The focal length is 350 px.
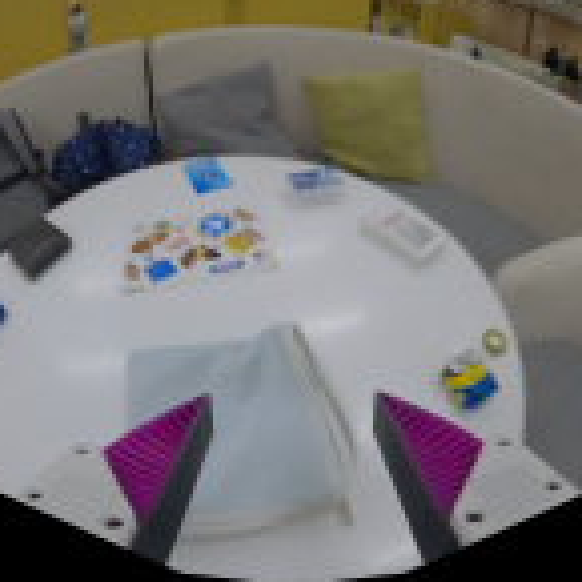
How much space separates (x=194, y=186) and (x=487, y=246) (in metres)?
0.822

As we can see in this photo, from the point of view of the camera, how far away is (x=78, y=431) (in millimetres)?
292

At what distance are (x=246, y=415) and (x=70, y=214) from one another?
0.504 m

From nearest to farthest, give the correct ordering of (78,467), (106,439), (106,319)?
1. (78,467)
2. (106,439)
3. (106,319)

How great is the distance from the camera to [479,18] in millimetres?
4672

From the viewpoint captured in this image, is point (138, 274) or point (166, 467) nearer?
point (166, 467)

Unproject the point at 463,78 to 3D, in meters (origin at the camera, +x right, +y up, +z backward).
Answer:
(0.589, 0.711, -0.922)

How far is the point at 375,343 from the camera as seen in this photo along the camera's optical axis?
392 mm

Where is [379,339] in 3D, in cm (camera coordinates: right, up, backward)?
(10.2, -5.7, -39.6)

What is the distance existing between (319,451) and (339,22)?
4.959 feet

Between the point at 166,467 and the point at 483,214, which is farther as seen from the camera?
the point at 483,214

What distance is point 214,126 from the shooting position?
3.365 ft

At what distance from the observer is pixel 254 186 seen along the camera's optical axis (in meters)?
0.606

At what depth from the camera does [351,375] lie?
14.36 inches

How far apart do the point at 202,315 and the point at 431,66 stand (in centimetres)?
114.1

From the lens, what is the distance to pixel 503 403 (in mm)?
335

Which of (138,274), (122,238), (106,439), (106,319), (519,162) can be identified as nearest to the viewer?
(106,439)

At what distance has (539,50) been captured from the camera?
13.543ft

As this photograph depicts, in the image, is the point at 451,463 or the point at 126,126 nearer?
the point at 451,463

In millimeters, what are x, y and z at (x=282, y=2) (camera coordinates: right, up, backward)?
(-34, 1119, -1020)

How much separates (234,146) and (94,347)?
840mm

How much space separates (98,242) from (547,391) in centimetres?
86.7

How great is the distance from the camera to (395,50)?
978mm
